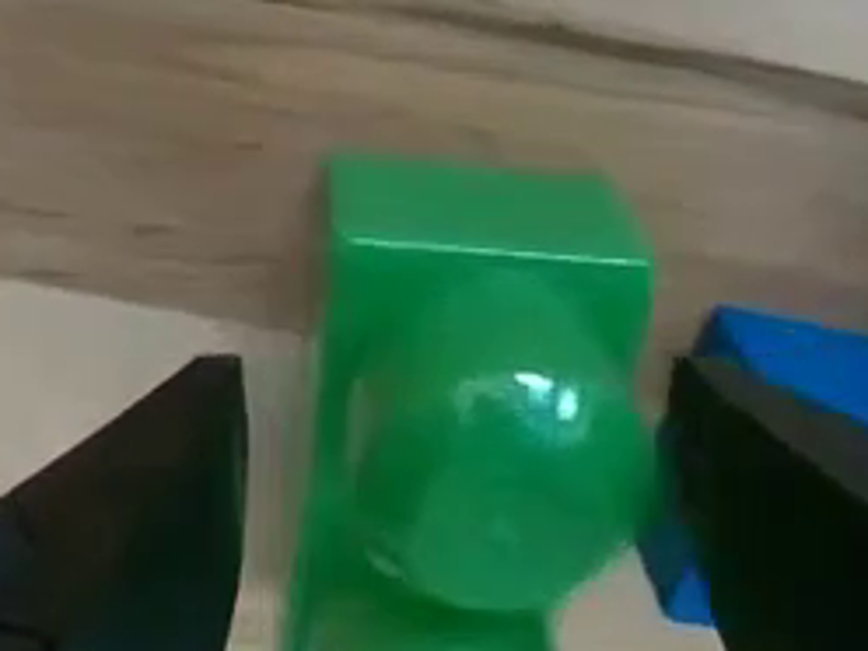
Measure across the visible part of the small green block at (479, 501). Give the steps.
True size ≈ 3.3 cm
Edge pixels: (307, 485), (641, 517)
Apparent size = √((641 - 307)² + (517 - 485)²) = 336 px
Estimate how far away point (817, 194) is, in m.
0.131
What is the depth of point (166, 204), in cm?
12.5
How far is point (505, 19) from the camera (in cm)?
11.9
